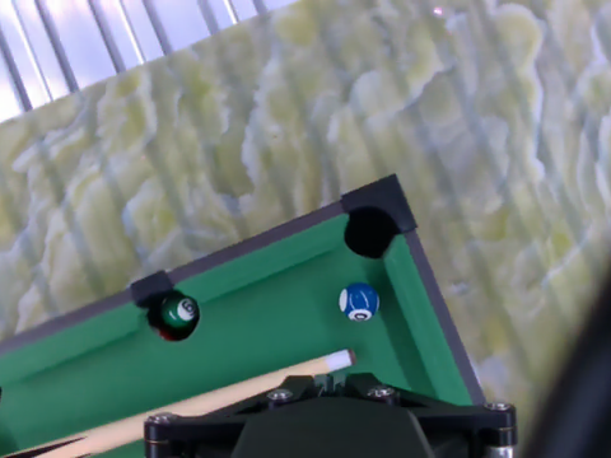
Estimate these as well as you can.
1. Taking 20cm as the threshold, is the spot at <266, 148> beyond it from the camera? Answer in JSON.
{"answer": true}
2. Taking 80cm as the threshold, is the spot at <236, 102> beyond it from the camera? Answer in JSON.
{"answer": false}
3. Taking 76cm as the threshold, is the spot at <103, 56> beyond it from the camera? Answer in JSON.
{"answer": false}
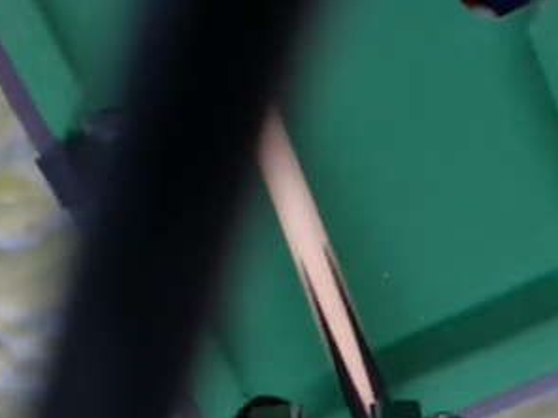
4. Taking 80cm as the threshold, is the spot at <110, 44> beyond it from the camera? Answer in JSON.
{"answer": false}
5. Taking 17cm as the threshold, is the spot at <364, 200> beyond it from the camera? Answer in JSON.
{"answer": true}
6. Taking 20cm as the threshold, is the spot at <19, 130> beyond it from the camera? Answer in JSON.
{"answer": true}
